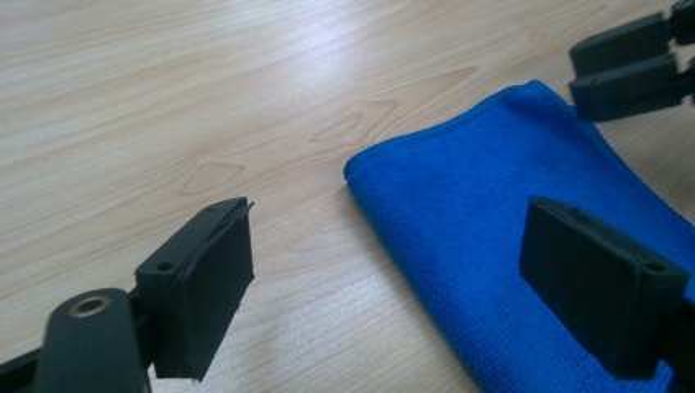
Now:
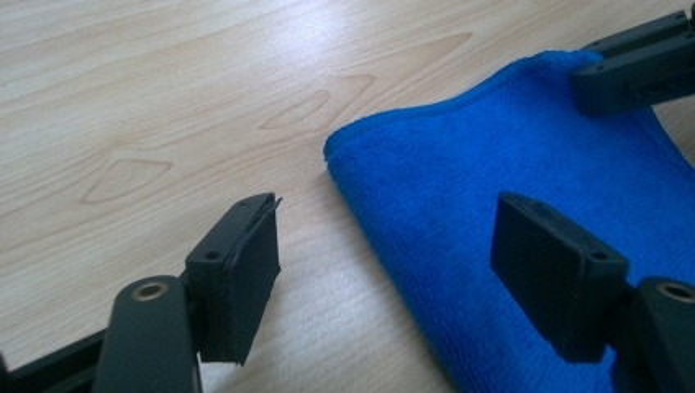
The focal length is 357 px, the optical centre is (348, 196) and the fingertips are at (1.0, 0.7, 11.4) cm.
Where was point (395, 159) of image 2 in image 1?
[400, 177]
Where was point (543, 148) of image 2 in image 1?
[515, 164]
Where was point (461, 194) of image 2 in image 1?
[451, 202]
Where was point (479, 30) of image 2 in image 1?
[483, 64]
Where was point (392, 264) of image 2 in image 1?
[400, 257]
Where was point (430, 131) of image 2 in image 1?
[426, 153]
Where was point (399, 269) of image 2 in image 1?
[405, 260]
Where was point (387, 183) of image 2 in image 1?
[394, 195]
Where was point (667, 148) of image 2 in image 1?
[616, 161]
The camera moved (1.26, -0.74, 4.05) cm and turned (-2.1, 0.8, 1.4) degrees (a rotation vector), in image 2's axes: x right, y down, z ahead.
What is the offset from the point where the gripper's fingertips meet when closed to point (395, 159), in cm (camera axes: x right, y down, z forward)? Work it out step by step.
Same point in image 1: (400, 177)
Lens distortion: small
With the camera's turn undone = (400, 177) rotated by (2.1, -0.8, -1.4) degrees = (394, 163)
Disparity in y = 163 - 159 = 4 px, too small to triangulate
Depth ≈ 12.8 cm
Right of the camera = (x - centre x) * depth / focal length = (395 - 348) * 12.8 / 357 = 1.7 cm
Down from the camera = (y - centre y) * depth / focal length = (159 - 196) * 12.8 / 357 = -1.3 cm
Offset = (right, down, depth) - fingertips = (1.7, -1.3, 12.8) - (1.0, 0.7, 11.4) = (0.7, -2.0, 1.4) cm
Between the fingers? no
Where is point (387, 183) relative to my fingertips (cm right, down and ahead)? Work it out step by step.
Same point in image 1: (394, 195)
Lens distortion: small
With the camera's turn undone = (394, 195) rotated by (2.1, -0.8, -1.4) degrees = (389, 181)
Disparity in x = 389 - 387 = 2 px, too small to triangulate
Depth ≈ 12.4 cm
Right of the camera = (x - centre x) * depth / focal length = (387 - 348) * 12.4 / 357 = 1.4 cm
Down from the camera = (y - centre y) * depth / focal length = (183 - 196) * 12.4 / 357 = -0.5 cm
Offset = (right, down, depth) - fingertips = (1.4, -0.5, 12.4) - (1.0, 0.7, 11.4) = (0.4, -1.2, 1.0) cm
Between the fingers? maybe
